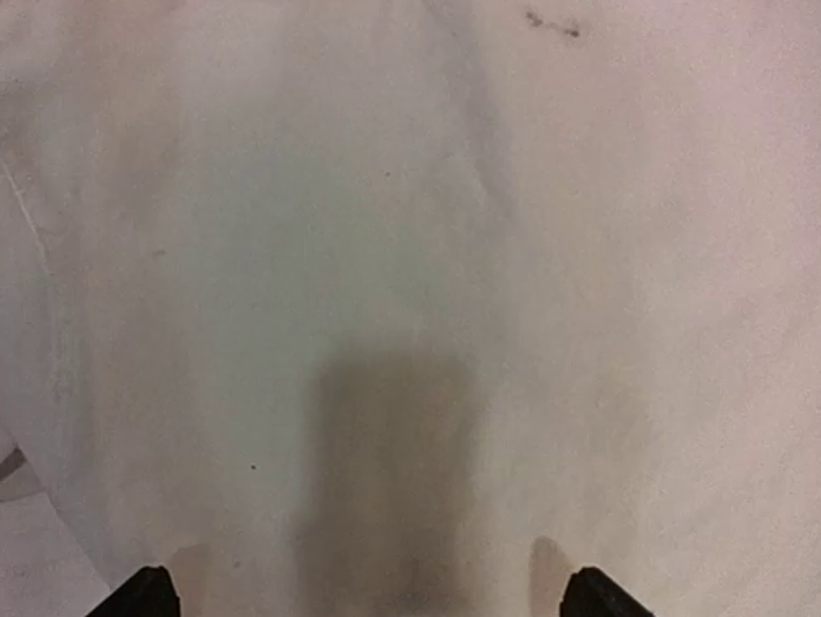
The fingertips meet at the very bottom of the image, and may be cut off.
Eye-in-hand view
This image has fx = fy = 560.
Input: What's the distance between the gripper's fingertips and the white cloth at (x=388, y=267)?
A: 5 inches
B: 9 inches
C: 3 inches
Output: C
